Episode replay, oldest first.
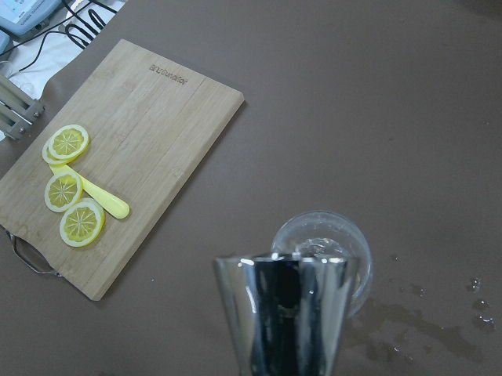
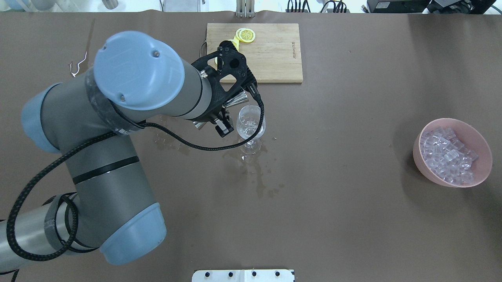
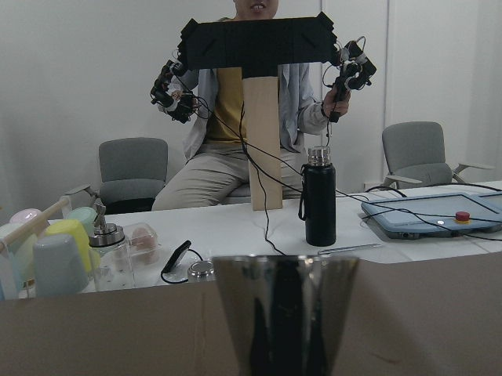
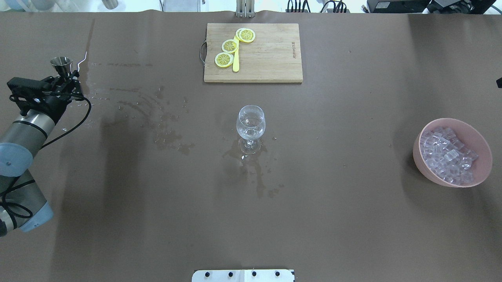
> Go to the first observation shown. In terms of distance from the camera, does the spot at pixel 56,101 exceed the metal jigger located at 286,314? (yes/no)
yes
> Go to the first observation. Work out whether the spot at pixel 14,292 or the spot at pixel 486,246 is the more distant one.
The spot at pixel 14,292 sits farther back.
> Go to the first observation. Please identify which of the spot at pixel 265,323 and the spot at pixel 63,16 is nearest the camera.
The spot at pixel 265,323 is nearer the lens.
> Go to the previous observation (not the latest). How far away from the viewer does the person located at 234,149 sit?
1458 millimeters.
